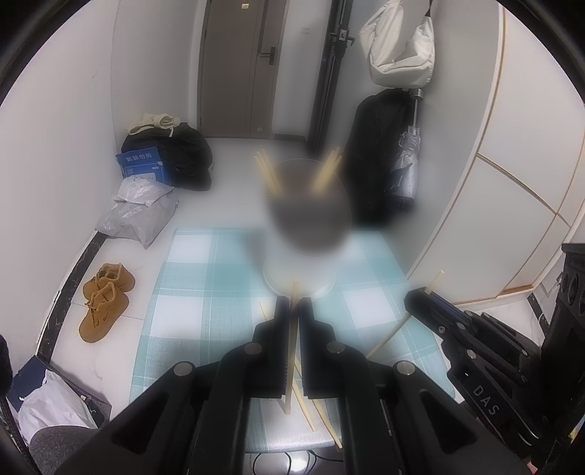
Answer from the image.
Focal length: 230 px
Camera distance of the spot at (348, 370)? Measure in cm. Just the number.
6.6
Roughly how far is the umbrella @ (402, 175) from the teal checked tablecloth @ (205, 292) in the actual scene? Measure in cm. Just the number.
49.4
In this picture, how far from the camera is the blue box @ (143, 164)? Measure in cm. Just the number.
100.7
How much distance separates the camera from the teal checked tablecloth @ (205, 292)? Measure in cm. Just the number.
32.0
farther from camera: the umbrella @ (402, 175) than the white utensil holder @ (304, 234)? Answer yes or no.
Yes
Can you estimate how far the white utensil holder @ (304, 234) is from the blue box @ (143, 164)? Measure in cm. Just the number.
121.7
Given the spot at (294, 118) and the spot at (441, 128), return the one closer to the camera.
spot at (441, 128)
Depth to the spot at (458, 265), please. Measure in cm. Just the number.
53.0
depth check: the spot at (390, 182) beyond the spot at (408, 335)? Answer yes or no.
Yes
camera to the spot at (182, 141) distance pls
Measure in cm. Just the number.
108.2
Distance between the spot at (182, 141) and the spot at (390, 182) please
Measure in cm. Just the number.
113.9
